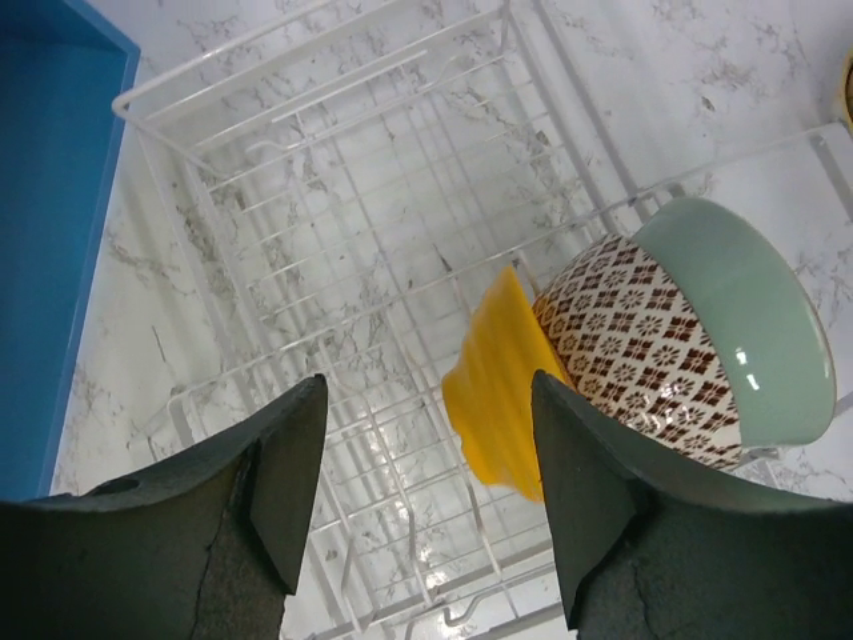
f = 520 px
The patterned bowl at pixel [627, 334] is positioned to the gripper's right.
In the gripper's forward direction, the gap from the tips to the mint green bowl at pixel [751, 303] measures 1.7 in.
Laterally, the mint green bowl at pixel [751, 303] lies away from the gripper tips by 4.5 in to the right.
The fingertips would draw even with the patterned bowl at pixel [627, 334] after a forward move of 1.5 in.
